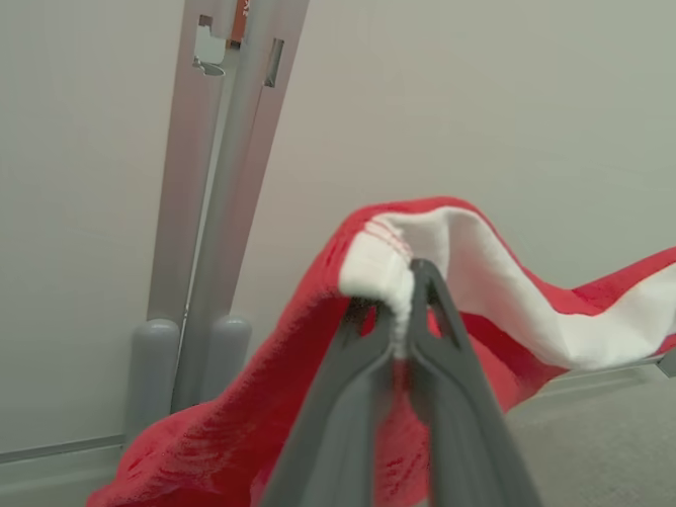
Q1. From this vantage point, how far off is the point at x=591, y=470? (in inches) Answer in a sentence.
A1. The camera is separated from the point at x=591, y=470 by 11.5 inches.

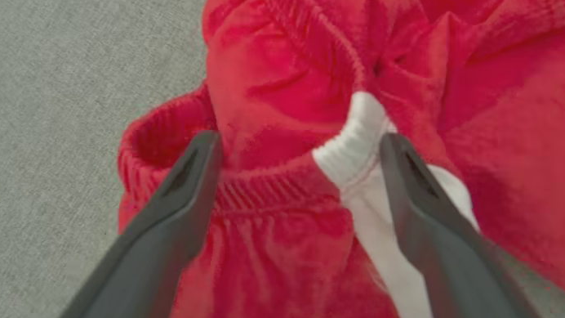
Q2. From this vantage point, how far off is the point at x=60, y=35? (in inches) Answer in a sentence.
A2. The camera is separated from the point at x=60, y=35 by 8.1 inches.

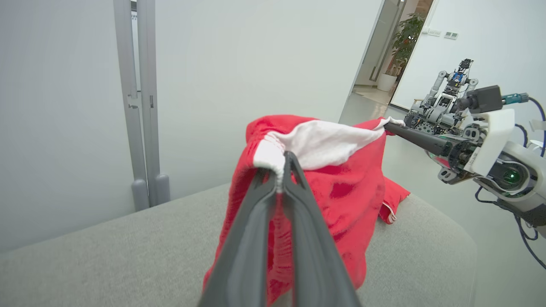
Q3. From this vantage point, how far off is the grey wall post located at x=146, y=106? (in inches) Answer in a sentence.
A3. The camera is separated from the grey wall post located at x=146, y=106 by 21.6 inches.

